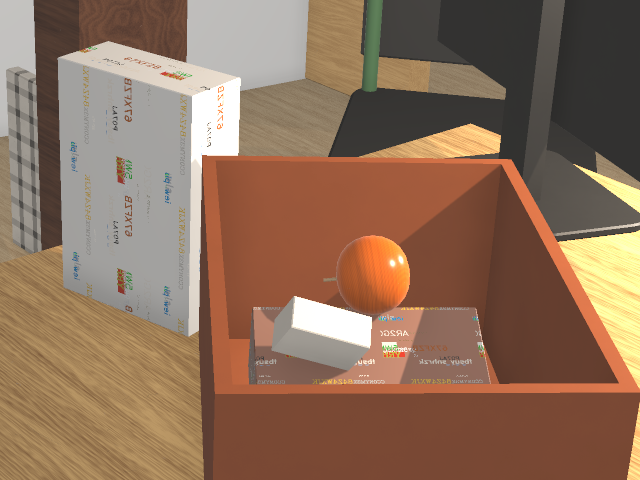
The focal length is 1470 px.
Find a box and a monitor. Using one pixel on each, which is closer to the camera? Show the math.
Box: at (321, 333), depth ≈ 105.1 cm
Monitor: at (565, 86), depth ≈ 150.4 cm
Comparison: 105.1 < 150.4
Answer: box
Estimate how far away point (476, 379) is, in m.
1.097
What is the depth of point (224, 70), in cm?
400.0
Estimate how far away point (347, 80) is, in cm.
405.1
